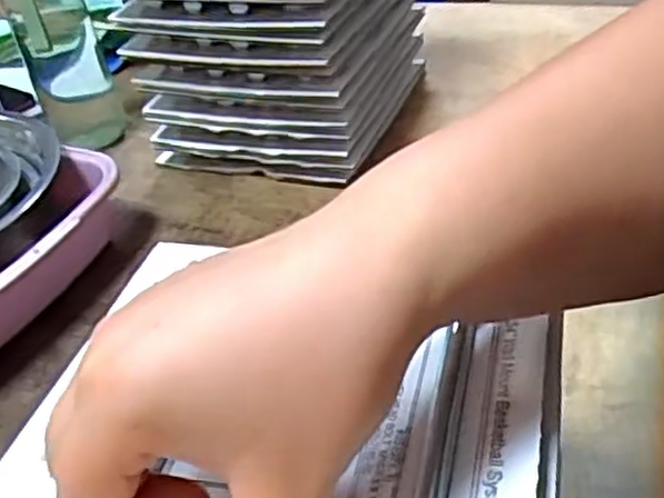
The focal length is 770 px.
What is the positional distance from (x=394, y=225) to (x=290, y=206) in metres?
0.427

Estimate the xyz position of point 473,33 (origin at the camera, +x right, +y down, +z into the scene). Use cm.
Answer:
(15.7, -23.9, 85.2)

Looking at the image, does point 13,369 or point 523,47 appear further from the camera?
point 523,47

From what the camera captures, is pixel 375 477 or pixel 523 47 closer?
pixel 375 477

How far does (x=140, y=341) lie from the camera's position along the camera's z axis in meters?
0.200

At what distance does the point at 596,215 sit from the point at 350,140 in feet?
1.320

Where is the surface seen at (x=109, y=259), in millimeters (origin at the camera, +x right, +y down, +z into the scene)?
(-172, 8, 610)

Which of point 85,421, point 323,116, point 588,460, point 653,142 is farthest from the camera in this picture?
point 323,116

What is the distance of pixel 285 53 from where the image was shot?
588mm

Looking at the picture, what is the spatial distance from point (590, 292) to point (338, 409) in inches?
4.88

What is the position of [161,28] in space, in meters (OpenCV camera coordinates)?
(-0.135, -0.176, 0.622)

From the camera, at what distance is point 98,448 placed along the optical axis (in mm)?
197

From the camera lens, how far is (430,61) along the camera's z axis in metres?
0.793

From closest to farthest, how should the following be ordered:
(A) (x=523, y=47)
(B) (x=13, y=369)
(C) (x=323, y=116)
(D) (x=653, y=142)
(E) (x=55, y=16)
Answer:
(D) (x=653, y=142) < (B) (x=13, y=369) < (C) (x=323, y=116) < (E) (x=55, y=16) < (A) (x=523, y=47)

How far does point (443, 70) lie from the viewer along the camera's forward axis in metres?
0.789

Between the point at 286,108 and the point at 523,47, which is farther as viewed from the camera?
the point at 523,47

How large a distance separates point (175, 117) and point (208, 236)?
11.5 cm

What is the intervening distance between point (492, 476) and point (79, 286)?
0.418m

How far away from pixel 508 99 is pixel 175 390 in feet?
0.467

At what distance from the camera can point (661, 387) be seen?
0.438 meters

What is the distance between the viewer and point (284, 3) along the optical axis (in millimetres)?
561

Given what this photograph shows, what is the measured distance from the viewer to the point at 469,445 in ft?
0.869

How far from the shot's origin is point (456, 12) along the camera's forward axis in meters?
0.893
